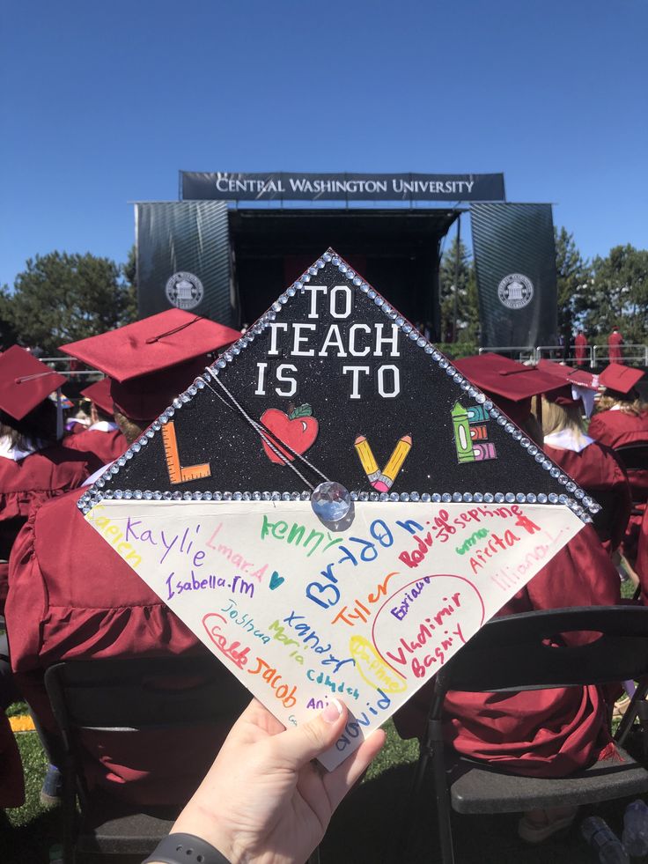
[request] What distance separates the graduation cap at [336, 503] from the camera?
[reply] Maybe 56.7 cm.
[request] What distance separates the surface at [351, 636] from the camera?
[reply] Maybe 55.8 cm.
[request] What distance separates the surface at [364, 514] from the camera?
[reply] Maybe 56.6 cm.
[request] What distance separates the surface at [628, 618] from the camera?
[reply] Maybe 76.6 cm.
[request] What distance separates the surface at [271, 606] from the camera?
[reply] Maybe 56.0 cm.
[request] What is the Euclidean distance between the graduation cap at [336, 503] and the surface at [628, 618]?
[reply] I'd say 34.7 cm.
